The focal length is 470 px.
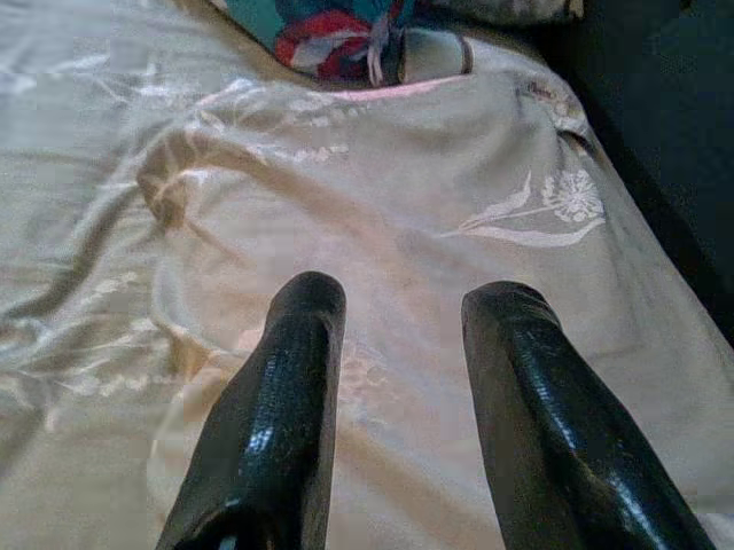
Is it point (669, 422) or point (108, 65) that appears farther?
point (108, 65)

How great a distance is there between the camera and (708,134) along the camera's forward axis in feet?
1.692

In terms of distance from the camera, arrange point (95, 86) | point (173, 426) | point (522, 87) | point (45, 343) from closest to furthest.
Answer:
point (173, 426) < point (45, 343) < point (95, 86) < point (522, 87)

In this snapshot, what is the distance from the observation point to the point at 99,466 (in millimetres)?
294

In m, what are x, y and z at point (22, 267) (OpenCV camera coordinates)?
(-0.281, -0.007, 0.366)

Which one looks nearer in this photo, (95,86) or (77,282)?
(77,282)

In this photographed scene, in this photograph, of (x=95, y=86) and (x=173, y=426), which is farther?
(x=95, y=86)

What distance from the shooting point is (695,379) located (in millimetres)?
274

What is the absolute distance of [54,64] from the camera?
0.520m

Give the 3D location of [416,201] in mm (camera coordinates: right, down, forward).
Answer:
(34, -56, 346)

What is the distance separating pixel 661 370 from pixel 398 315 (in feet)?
0.528

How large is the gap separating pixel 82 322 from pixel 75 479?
0.118m

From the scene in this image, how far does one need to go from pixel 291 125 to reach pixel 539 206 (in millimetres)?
209

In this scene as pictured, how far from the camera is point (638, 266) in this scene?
327mm

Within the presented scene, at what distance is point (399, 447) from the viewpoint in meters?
0.228

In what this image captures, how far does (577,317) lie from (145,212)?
14.88 inches

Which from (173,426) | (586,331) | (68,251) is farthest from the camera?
(68,251)

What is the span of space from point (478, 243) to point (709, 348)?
6.28 inches

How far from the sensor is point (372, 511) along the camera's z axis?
0.206 metres

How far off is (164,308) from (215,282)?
4.3 cm

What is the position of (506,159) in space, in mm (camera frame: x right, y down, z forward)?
(113, -98, 387)

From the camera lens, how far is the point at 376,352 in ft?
0.867

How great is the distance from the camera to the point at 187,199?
1.161ft
